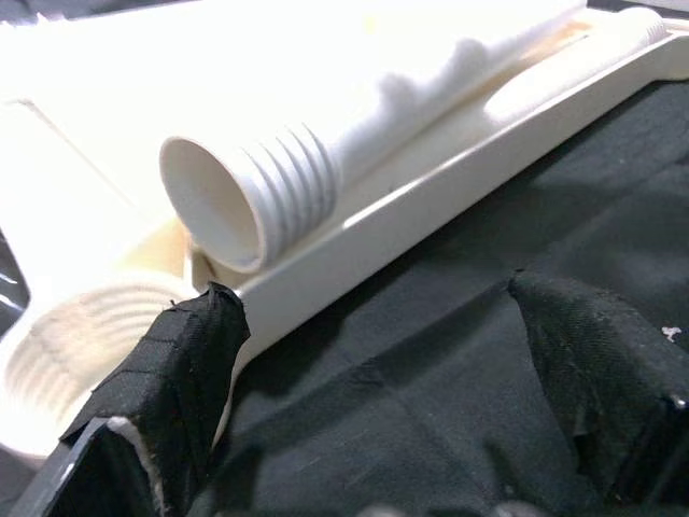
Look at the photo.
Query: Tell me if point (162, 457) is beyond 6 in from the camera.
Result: No.
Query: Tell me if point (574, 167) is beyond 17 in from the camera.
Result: No.
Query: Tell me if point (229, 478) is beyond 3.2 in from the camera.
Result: Yes.
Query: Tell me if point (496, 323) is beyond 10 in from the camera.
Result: No.
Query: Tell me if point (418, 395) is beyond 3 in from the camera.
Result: Yes.
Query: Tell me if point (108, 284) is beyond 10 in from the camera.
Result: No.
